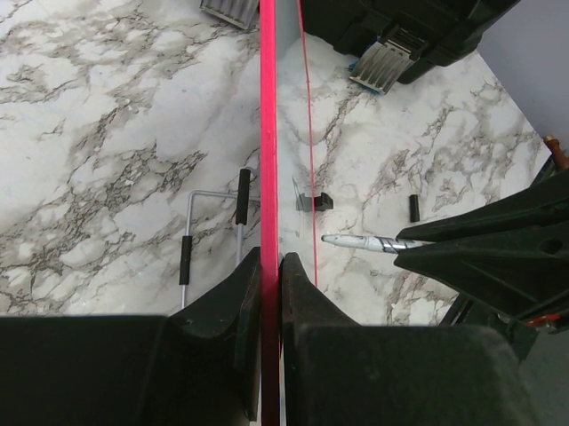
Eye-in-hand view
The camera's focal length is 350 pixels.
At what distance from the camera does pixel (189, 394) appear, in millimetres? approx. 52 millimetres
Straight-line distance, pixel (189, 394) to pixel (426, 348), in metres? approx. 0.037 metres
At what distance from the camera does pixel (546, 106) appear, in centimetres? approx. 66.3 centimetres
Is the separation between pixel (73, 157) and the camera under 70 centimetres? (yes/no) yes
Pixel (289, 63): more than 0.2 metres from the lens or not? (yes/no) yes
